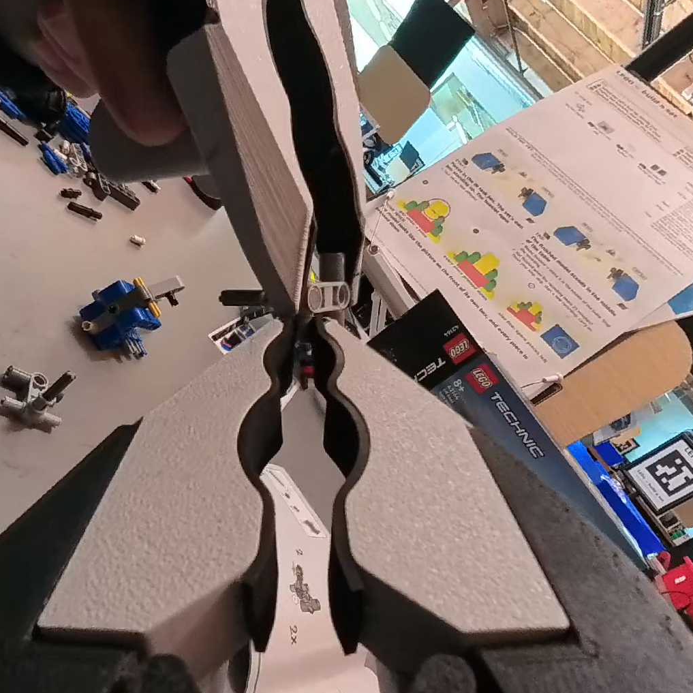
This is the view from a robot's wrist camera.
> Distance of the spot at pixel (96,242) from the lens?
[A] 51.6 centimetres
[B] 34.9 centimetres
B
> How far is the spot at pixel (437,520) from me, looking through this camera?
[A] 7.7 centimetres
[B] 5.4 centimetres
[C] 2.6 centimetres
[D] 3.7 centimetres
A
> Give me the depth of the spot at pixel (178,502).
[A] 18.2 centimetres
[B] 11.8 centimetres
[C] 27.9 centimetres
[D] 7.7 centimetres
D
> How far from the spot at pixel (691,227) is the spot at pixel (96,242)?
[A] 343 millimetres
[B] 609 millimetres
B
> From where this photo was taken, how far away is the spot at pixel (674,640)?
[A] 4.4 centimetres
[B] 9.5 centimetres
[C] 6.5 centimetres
C
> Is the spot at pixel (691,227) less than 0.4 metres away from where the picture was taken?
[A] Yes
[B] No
B
